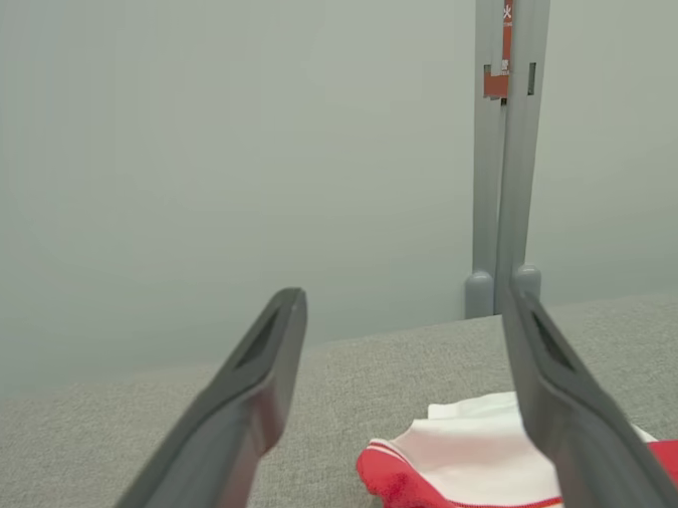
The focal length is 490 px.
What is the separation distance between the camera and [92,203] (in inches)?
22.23

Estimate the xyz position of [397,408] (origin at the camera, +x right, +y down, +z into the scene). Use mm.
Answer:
(33, 88, 273)

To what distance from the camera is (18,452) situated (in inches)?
11.30

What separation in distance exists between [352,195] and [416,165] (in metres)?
0.082

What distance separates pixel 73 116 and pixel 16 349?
318 mm

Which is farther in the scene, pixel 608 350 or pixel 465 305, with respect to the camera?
pixel 465 305

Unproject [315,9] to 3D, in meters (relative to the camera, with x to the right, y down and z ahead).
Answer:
(-0.021, -0.238, 0.490)

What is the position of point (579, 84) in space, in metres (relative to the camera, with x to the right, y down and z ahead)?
(0.271, -0.192, 0.535)

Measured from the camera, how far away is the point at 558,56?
1.709 ft

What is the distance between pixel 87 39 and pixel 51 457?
390mm

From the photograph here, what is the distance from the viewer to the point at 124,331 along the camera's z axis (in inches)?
25.28

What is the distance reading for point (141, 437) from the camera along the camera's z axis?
0.283m

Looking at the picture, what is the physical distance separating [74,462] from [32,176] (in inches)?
15.08

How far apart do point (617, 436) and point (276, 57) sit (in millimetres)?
506

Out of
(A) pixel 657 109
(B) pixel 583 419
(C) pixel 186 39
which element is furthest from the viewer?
(A) pixel 657 109

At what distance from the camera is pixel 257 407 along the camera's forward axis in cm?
7.8

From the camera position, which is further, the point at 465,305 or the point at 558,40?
the point at 465,305

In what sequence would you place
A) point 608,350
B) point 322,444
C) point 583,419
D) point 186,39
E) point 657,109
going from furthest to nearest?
point 657,109 → point 186,39 → point 608,350 → point 322,444 → point 583,419

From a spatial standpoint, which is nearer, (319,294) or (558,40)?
(558,40)

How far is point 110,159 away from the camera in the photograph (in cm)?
54.5

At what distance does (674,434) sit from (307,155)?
436 millimetres

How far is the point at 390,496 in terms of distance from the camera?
0.587ft

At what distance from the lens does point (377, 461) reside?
19.3cm
